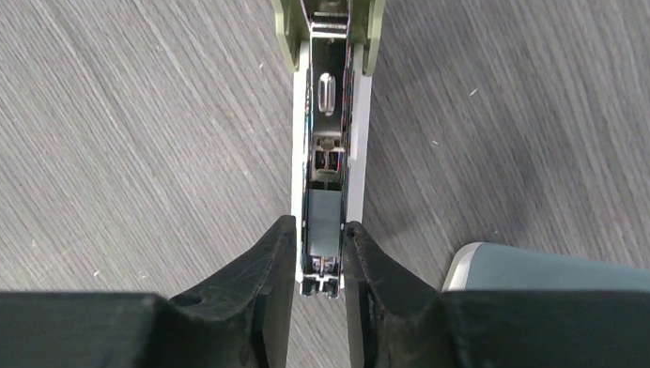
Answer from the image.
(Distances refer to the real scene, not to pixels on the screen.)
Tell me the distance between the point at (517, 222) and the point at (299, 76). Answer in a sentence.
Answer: Measured point to point, the point at (517, 222) and the point at (299, 76) are 0.113 meters apart.
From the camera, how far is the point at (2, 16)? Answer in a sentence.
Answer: The camera is separated from the point at (2, 16) by 0.165 meters.
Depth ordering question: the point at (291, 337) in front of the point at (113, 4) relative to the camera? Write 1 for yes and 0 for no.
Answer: 0
